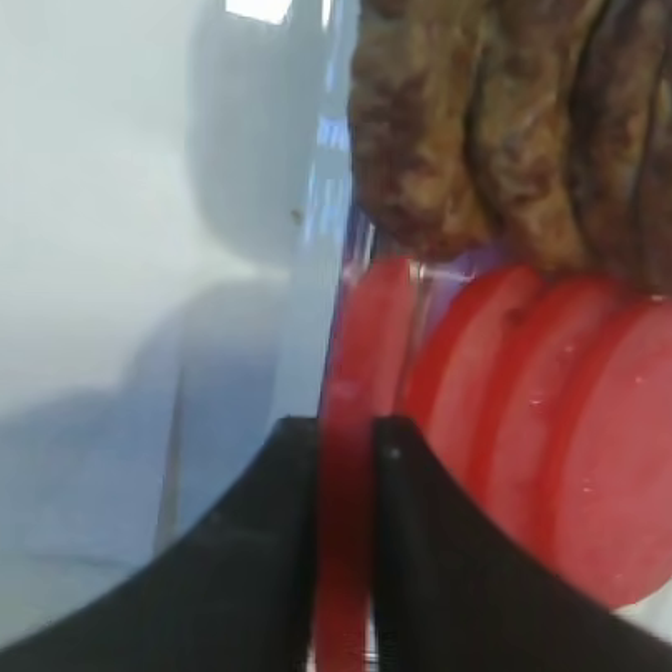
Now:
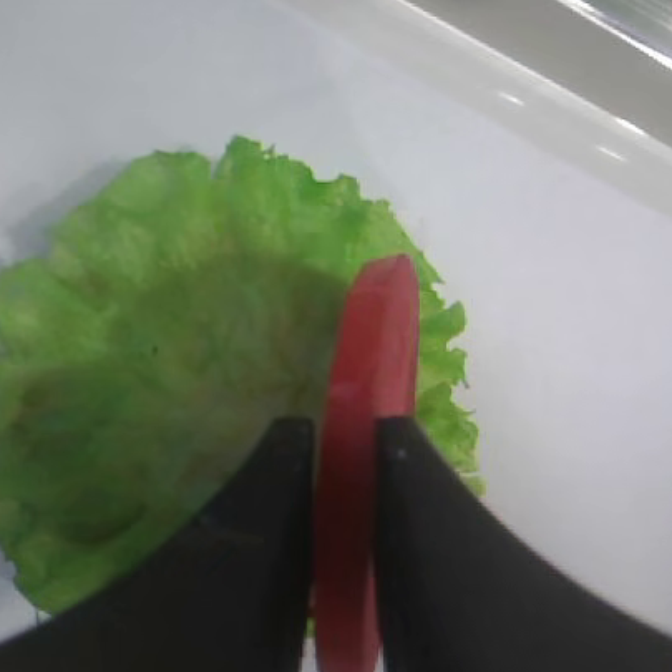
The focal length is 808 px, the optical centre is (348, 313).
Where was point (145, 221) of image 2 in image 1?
out of view
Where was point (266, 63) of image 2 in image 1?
out of view
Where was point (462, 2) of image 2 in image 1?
out of view
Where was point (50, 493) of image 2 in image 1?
out of view
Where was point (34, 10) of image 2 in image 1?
out of view
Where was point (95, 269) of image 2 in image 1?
out of view
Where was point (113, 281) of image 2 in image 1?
out of view
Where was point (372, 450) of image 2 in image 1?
on the gripper
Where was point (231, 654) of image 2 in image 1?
on the gripper
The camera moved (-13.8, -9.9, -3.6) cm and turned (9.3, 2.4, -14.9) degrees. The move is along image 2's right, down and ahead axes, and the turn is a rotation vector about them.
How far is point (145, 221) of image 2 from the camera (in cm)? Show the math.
In image 1: out of view, so can't triangulate
Depth by eye ≈ 17.9 cm
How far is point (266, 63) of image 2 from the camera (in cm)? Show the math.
In image 1: out of view, so can't triangulate
Depth by eye ≈ 20.5 cm
